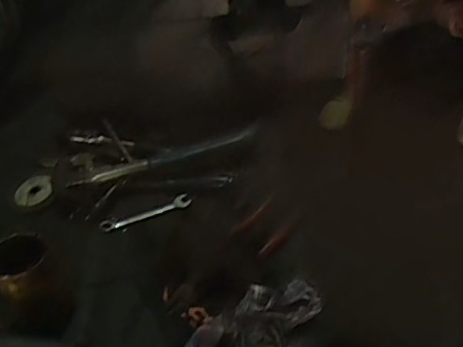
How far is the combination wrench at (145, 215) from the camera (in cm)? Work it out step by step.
Edge pixels: (100, 229), (192, 198)
True size across the view ≈ 15.0 cm
Size in pixels = √((192 - 100)² + (229 - 198)²) = 97 px
Focal length ≈ 530 px
Depth = focal length · true size / size in pixels = 530 · 15.0 / 97 = 82.0 cm
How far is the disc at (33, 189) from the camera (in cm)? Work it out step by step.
Edge pixels: (15, 191), (52, 191)
True size across the view ≈ 6.2 cm
Size in pixels = 52 - 15 = 37 px
Depth = focal length · true size / size in pixels = 530 · 6.2 / 37 = 88.8 cm
